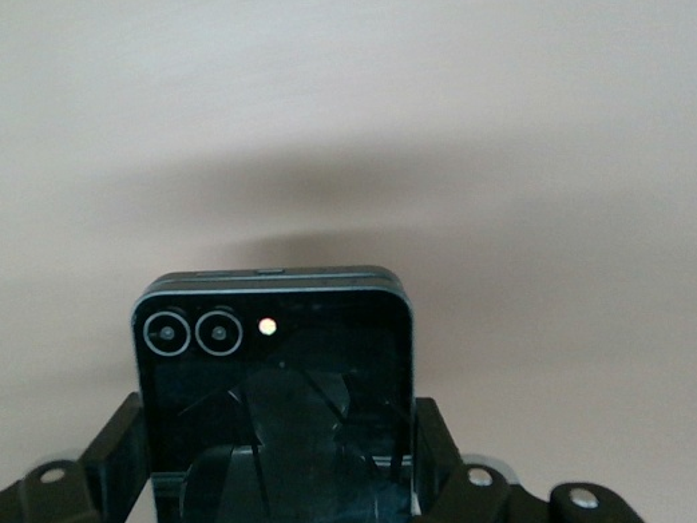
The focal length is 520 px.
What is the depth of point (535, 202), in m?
0.244
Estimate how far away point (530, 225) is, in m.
0.246
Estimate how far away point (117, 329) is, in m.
0.250
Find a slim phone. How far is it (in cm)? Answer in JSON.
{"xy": [276, 372], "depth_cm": 13.7}
